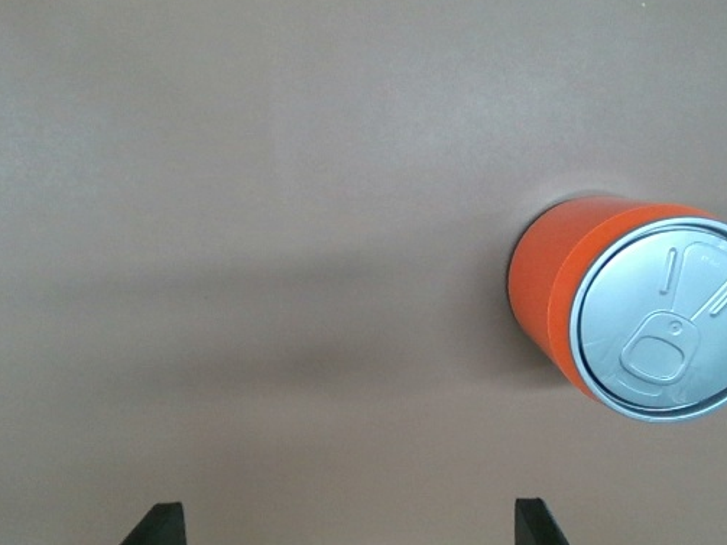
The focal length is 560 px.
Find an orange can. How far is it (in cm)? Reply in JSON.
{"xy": [652, 301], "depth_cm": 46.3}
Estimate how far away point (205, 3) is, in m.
0.575
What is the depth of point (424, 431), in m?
0.684
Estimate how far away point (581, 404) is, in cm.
67.2
